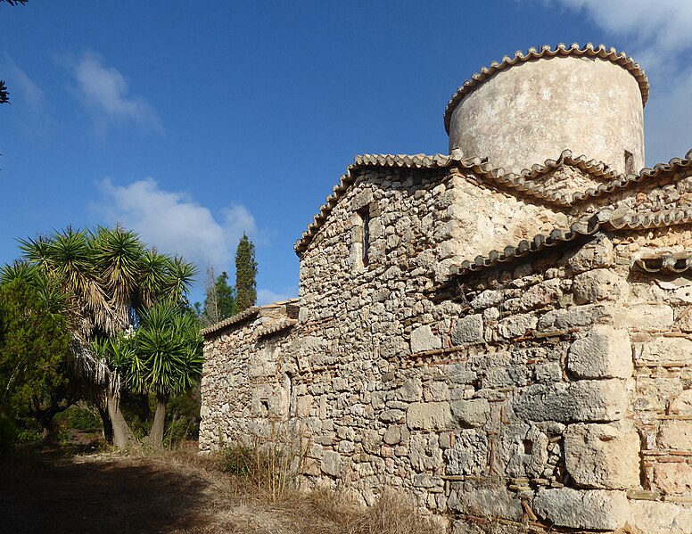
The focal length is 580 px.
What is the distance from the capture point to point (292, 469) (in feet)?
30.8

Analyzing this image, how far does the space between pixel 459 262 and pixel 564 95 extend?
187 inches

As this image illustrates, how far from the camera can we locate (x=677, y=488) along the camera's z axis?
508cm

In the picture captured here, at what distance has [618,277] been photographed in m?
5.58

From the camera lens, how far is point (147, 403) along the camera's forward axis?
15.9 meters

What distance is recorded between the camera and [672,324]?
212 inches

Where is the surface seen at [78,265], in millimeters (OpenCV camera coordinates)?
(-7193, -48, 15484)

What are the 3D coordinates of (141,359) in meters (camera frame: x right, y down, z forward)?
(-5.18, 2.35, 14.59)

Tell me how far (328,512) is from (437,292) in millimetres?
3231

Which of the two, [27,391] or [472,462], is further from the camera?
[27,391]

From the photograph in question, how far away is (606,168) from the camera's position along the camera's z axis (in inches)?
366

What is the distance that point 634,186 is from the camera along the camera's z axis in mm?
7797

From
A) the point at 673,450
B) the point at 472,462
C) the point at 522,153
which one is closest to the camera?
the point at 673,450

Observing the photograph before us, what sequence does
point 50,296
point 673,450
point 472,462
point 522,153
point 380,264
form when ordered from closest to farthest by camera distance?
point 673,450, point 472,462, point 380,264, point 522,153, point 50,296

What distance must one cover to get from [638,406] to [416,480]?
2846 mm

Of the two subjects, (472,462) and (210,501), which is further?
(210,501)

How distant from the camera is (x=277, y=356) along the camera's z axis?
420 inches

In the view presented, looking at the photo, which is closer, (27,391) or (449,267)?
(449,267)

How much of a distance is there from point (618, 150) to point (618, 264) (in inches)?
212

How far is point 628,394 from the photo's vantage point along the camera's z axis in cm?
539

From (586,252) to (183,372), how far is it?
1155cm

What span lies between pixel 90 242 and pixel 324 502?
37.0 ft

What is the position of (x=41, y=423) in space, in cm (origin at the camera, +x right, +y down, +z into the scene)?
(-812, 416, 1538)
